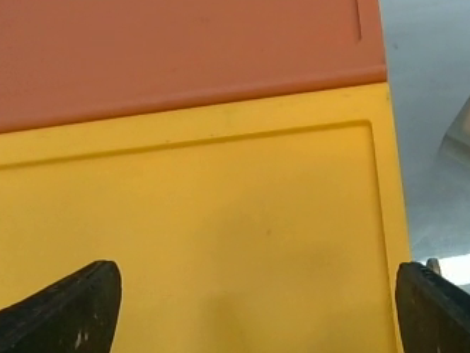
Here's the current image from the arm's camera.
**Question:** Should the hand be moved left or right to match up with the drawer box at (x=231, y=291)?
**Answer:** left

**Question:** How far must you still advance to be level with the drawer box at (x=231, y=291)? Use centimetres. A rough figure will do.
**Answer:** 2

